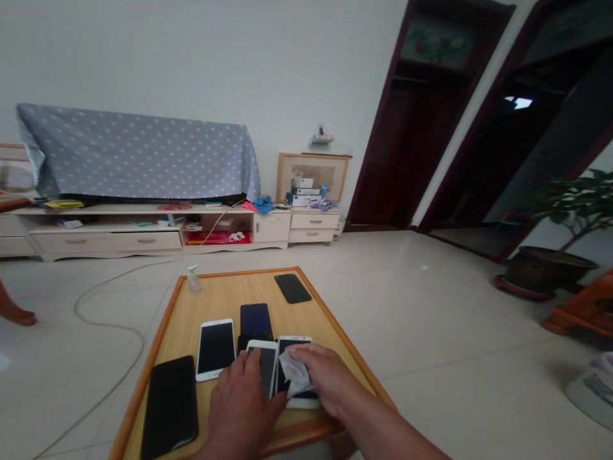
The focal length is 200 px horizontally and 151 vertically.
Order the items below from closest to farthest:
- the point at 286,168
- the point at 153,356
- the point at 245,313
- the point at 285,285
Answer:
1. the point at 153,356
2. the point at 245,313
3. the point at 285,285
4. the point at 286,168

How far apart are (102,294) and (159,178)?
1.11m

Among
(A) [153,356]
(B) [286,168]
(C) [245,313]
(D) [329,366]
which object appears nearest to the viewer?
(D) [329,366]

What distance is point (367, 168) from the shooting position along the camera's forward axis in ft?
7.51

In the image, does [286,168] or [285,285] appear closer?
[285,285]

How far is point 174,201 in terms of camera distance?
1625mm

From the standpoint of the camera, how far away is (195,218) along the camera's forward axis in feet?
5.88

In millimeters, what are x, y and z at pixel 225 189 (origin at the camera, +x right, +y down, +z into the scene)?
(-673, -447, 1638)

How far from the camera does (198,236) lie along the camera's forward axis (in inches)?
70.93

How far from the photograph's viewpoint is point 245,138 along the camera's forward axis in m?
1.48

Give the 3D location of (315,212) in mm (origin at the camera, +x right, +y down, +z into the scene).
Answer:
(77, -203, 1830)

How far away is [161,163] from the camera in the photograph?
1.39 meters

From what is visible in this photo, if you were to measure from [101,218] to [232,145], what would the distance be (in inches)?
49.06

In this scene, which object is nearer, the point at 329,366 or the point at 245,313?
the point at 329,366

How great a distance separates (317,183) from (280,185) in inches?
14.43

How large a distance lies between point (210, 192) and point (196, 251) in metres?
0.68

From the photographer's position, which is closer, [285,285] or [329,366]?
[329,366]

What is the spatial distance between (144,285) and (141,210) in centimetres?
75.0

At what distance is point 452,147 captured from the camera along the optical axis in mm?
2377

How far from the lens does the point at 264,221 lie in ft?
5.47

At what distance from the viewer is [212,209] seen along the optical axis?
1.62 m

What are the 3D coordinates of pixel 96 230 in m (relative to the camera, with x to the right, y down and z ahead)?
(-1.646, 0.000, 1.430)

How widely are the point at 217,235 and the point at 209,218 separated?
0.760 ft
